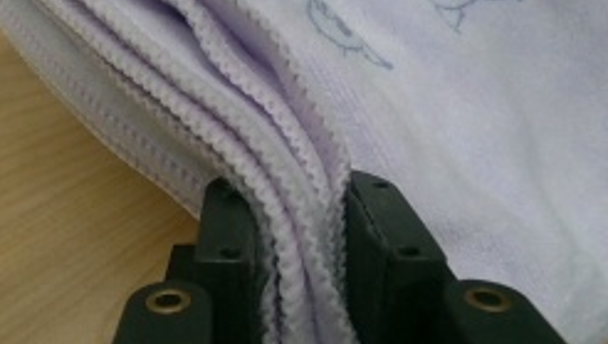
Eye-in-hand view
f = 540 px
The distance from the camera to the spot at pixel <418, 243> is 0.08 meters.
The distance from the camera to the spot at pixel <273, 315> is 0.09 meters.
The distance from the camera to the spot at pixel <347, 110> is 0.11 meters.
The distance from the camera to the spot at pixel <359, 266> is 0.09 meters.
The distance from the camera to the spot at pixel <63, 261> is 0.15 meters.
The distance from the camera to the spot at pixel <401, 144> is 0.12 meters.
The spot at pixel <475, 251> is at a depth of 0.12 meters.
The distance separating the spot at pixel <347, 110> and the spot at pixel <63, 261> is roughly 0.09 meters.
